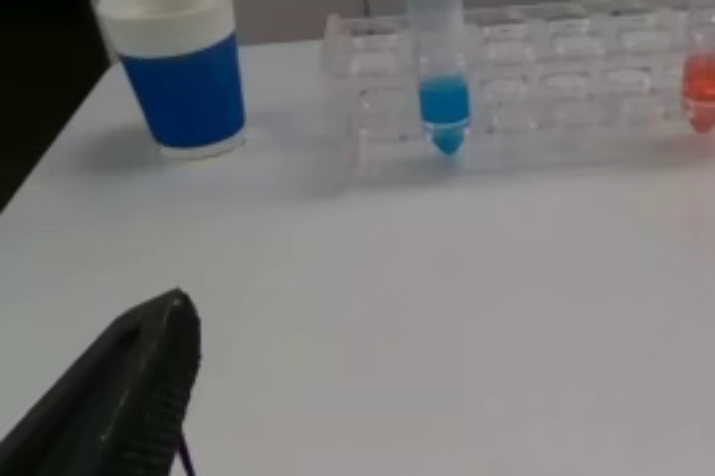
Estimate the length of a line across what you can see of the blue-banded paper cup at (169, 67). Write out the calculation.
True span ≈ 6.2 cm
Opposite edges: (127, 72), (237, 61)
Span in pixels = √((237 - 127)² + (72 - 61)²) = 111 px
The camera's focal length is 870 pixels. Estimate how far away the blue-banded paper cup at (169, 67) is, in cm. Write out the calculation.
Distance from the camera = focal length × true span / span in pixels = 870 × 6.2 / 111 = 48.6 cm
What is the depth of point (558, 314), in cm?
39.1
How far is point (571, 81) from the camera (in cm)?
45.8
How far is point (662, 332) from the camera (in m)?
0.376
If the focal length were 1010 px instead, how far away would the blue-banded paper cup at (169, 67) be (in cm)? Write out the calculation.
Distance from the camera = focal length × true span / span in pixels = 1010 × 6.2 / 111 = 56.4 cm
